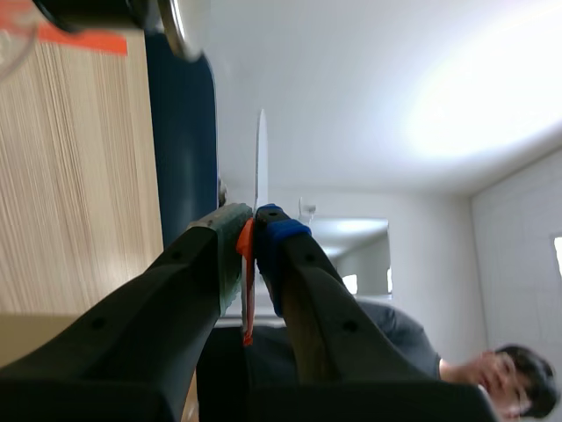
Seen from the camera, the point at (421, 244) lies at a depth of 2.73 meters.
Seen from the camera, the person at (493, 368) lies at a depth of 0.92 meters.
Seen from the camera, the point at (459, 234) lies at a depth of 2.75 meters.
Seen from the camera, the point at (291, 128) lies at a depth of 1.86 meters.
